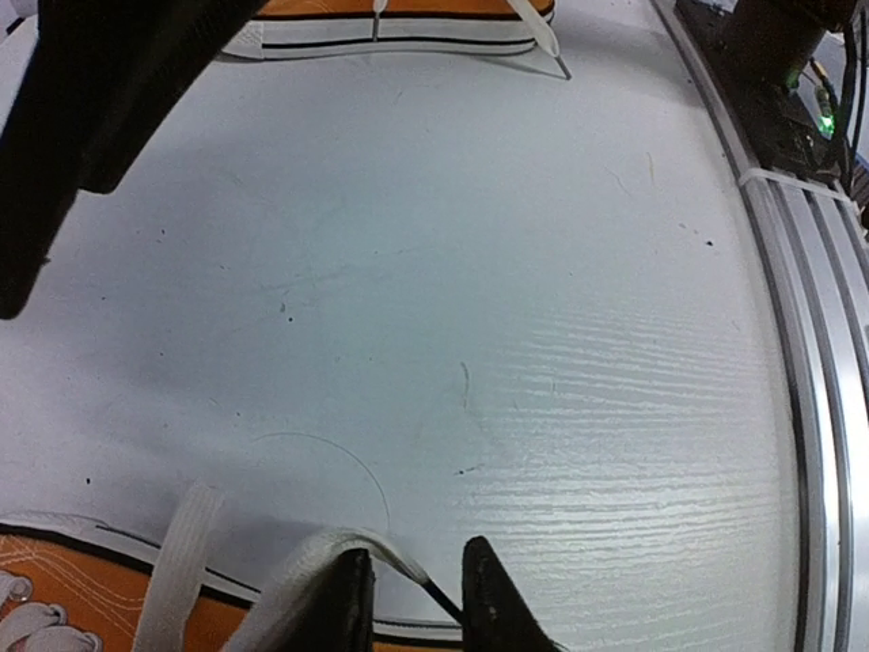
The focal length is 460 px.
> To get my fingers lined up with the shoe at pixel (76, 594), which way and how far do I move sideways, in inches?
4.0 to the left
